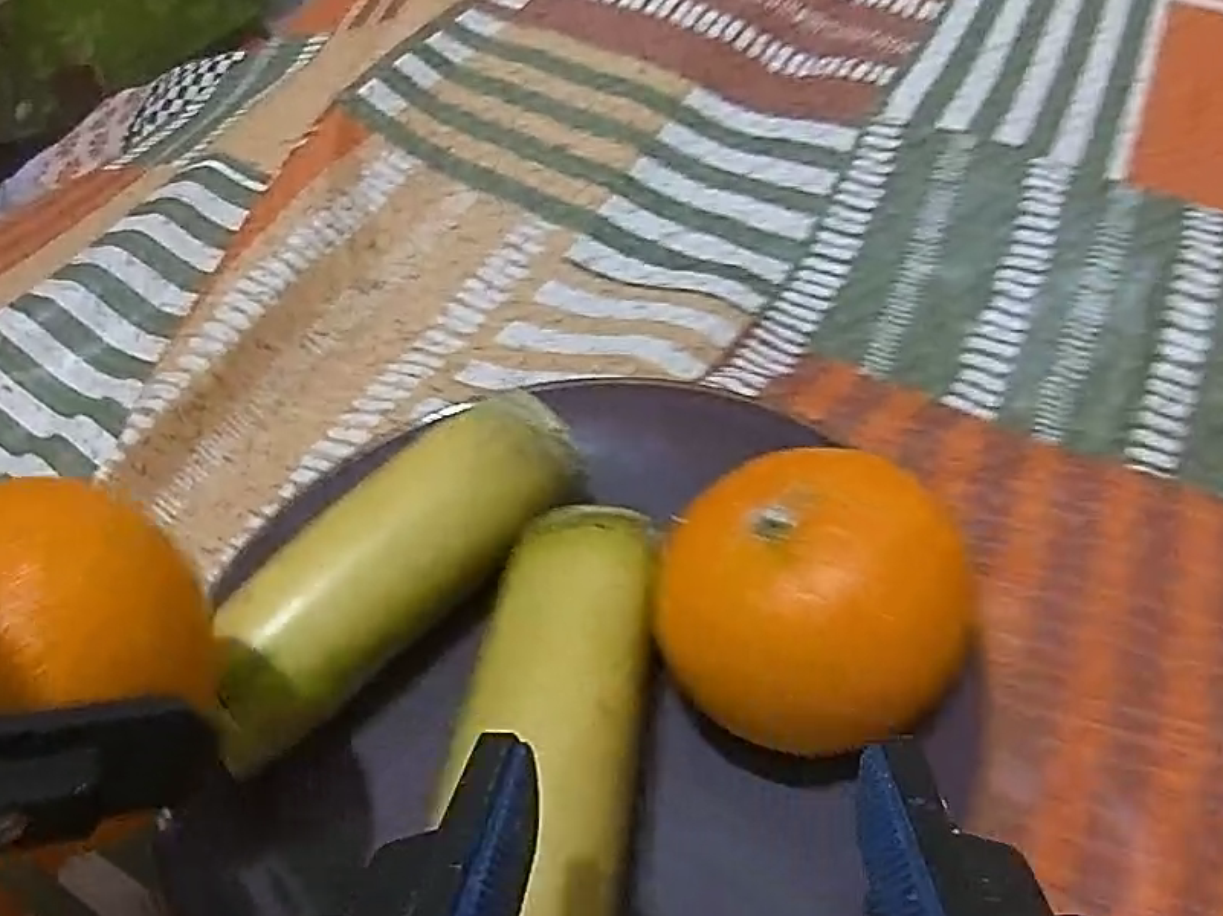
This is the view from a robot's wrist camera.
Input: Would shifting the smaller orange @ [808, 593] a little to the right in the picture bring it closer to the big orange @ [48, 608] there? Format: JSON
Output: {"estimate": "no"}
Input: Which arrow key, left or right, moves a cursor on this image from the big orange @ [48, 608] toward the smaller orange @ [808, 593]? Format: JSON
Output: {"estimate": "right"}
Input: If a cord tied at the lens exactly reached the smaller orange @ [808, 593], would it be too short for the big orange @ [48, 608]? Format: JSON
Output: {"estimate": "no"}
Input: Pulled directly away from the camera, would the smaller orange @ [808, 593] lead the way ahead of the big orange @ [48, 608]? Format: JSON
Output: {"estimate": "yes"}
